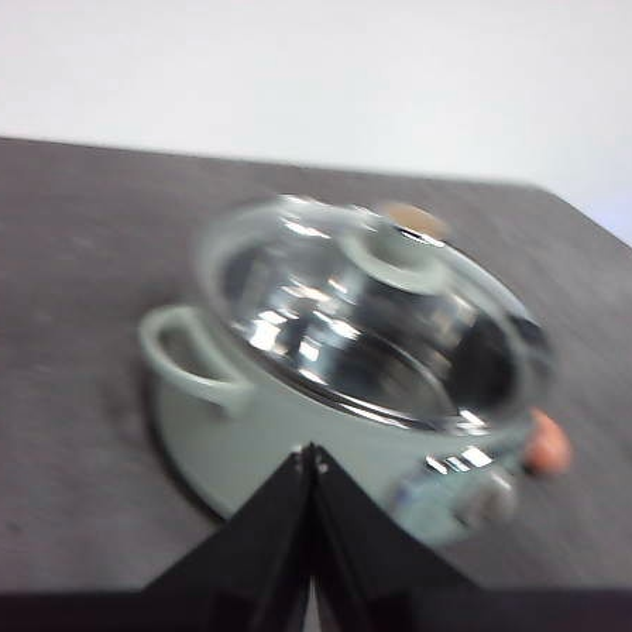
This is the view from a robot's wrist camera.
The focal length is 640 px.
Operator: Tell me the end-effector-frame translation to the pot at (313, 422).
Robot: right 0.1 inches, down 3.1 inches, forward 6.7 inches
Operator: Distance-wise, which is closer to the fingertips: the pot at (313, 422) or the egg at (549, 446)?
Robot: the pot
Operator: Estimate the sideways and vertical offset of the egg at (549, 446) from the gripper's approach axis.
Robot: right 7.6 inches, down 7.5 inches
